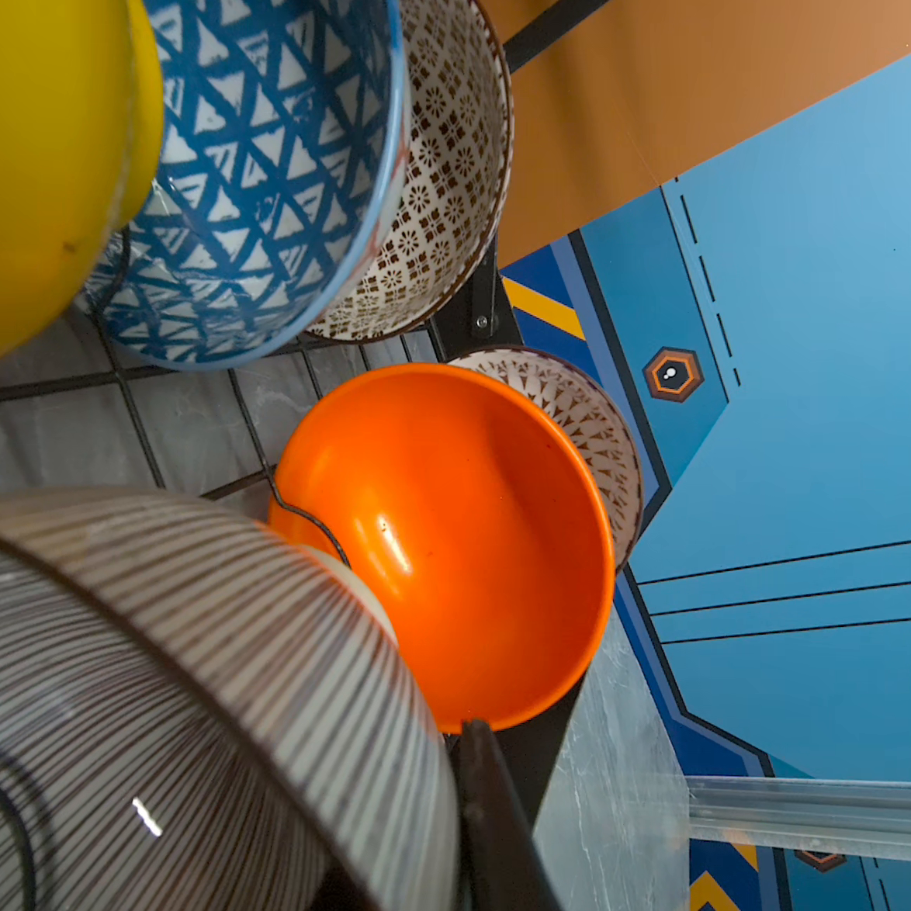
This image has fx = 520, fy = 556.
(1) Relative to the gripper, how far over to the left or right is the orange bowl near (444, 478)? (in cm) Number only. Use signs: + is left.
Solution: 0.2
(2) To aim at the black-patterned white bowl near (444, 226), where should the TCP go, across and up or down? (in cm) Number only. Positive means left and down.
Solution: 0.3, -7.3
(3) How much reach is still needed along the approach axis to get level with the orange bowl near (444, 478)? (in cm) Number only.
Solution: 10.0
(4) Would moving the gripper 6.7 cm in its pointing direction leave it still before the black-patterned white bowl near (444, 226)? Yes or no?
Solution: yes
